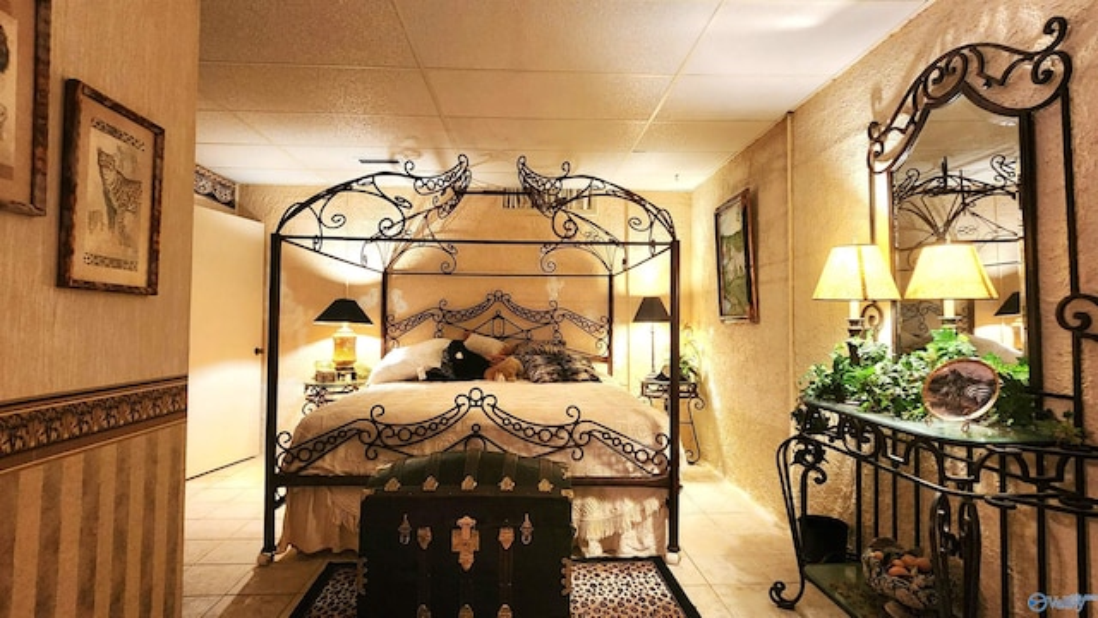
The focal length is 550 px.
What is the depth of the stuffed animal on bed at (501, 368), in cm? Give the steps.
Edge pixels: (486, 370), (522, 370)
Real size ≈ 29.6 cm
Apparent size = 522 - 486 = 36 px
Distance = focal length · real size / apparent size = 550 · 29.6 / 36 = 452.2 cm
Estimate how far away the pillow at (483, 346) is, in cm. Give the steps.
Edge pixels: (466, 336), (504, 354)
Real size ≈ 37.7 cm
Apparent size = √((504 - 466)² + (354 - 336)²) = 42 px
Distance = focal length · real size / apparent size = 550 · 37.7 / 42 = 493.7 cm
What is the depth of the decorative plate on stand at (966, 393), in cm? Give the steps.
Edge pixels: (922, 390), (1000, 390)
Real size ≈ 26.3 cm
Apparent size = 1000 - 922 = 78 px
Distance = focal length · real size / apparent size = 550 · 26.3 / 78 = 185.4 cm
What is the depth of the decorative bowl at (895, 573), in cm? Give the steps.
Edge pixels: (893, 540), (893, 617)
Real size ≈ 30.8 cm
Apparent size = 617 - 540 = 77 px
Distance = focal length · real size / apparent size = 550 · 30.8 / 77 = 220.0 cm
